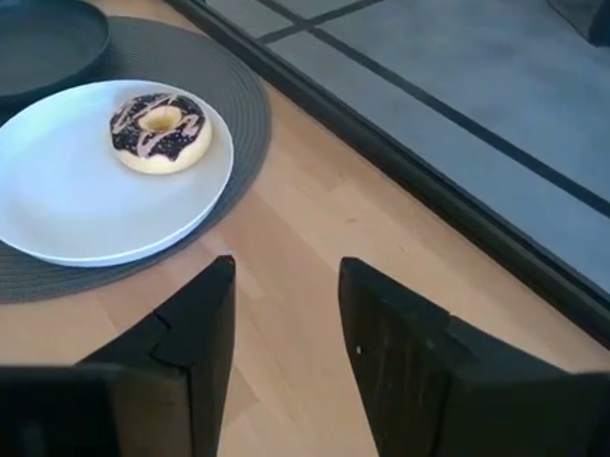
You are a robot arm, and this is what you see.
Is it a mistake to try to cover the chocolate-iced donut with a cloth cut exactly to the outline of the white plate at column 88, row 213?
no
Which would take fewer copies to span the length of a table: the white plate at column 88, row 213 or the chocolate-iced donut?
the white plate
